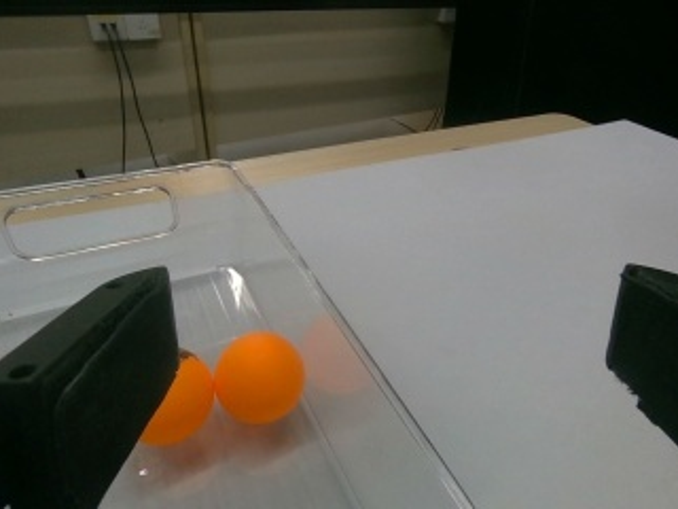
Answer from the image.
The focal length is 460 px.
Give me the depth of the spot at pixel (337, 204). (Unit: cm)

39cm

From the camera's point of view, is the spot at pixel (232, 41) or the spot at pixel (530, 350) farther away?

the spot at pixel (232, 41)

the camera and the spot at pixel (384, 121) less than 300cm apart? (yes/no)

yes

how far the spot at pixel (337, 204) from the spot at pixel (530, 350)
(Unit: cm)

20cm

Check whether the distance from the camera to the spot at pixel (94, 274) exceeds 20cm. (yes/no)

yes

